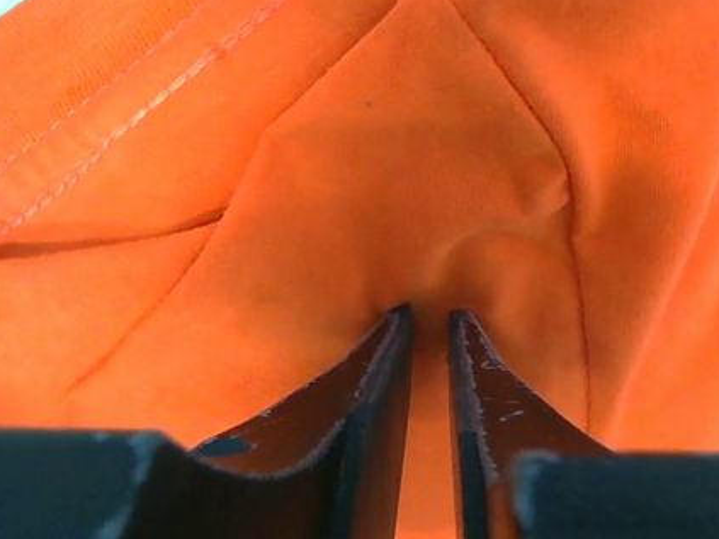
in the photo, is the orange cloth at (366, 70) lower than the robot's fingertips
no
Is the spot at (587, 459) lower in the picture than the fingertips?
yes
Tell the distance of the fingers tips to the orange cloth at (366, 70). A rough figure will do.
about 6cm
